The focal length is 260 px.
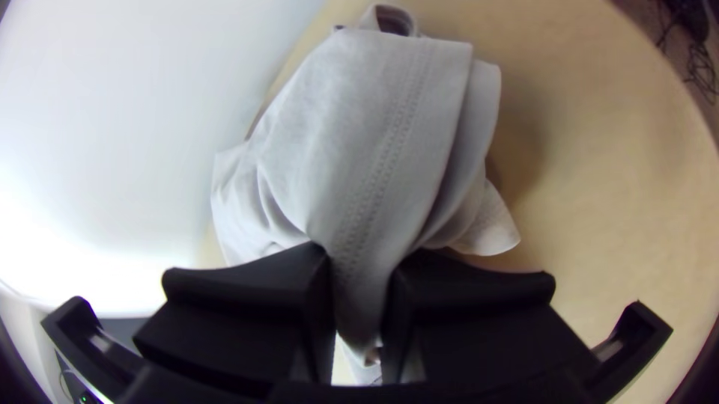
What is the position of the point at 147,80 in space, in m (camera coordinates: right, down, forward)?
(-0.237, -0.102, 0.202)

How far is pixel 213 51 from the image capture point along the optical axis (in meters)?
0.226

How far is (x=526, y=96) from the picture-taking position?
9.6cm

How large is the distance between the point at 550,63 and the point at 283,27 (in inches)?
10.11

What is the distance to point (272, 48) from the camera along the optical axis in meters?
0.260

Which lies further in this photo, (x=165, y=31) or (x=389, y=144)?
(x=165, y=31)

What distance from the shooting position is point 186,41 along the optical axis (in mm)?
198

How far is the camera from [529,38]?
9.1 centimetres

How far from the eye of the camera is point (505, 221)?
0.095m

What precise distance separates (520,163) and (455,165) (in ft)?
0.162

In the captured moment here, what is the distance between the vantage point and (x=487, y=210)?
9.6cm

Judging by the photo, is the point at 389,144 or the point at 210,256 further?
the point at 210,256

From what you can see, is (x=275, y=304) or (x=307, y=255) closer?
(x=275, y=304)

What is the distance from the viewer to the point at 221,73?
0.253 m

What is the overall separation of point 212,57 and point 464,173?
279 millimetres

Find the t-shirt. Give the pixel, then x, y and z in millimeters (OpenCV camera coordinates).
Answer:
[382, 143], at (7, -8, 77)

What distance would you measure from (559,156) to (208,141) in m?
0.386

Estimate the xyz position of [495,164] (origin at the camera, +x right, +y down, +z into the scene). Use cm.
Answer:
(6.4, -0.3, 10.9)
